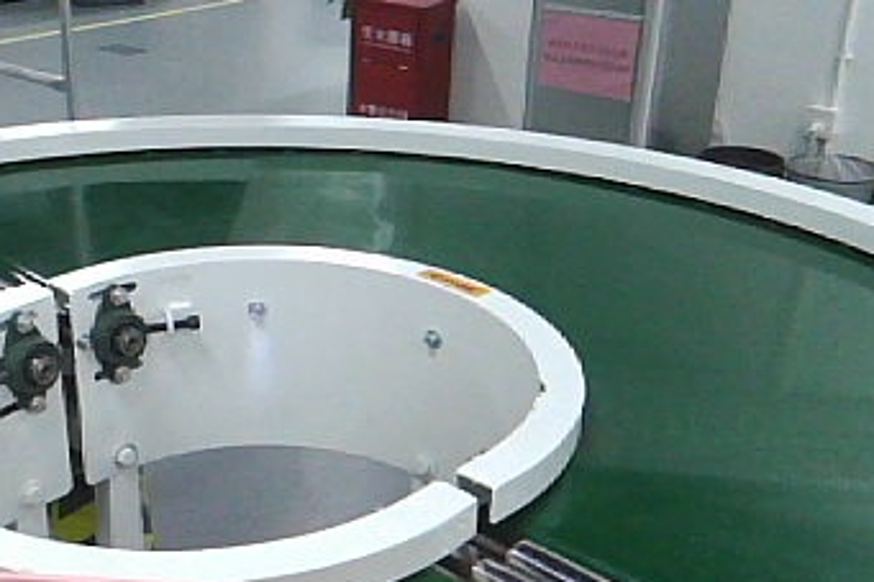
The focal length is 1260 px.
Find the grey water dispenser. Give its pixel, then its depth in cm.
(631, 11), 328.3 cm
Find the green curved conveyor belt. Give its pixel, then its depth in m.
(857, 462), 1.055 m
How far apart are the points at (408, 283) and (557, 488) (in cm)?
38.4
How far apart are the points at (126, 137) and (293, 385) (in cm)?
57.8
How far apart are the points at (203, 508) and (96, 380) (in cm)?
114.6
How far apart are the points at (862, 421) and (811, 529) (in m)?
0.20
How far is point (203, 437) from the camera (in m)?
1.43
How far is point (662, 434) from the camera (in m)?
1.08
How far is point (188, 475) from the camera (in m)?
2.51
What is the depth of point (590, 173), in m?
1.70
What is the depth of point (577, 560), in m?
0.92
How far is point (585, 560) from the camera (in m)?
0.92
